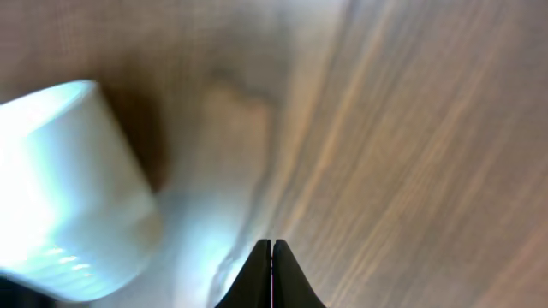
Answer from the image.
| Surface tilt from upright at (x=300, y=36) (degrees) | 90 |
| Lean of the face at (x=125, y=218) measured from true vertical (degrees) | 32 |
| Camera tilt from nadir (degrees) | 27 |
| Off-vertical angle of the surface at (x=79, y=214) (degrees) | 54 |
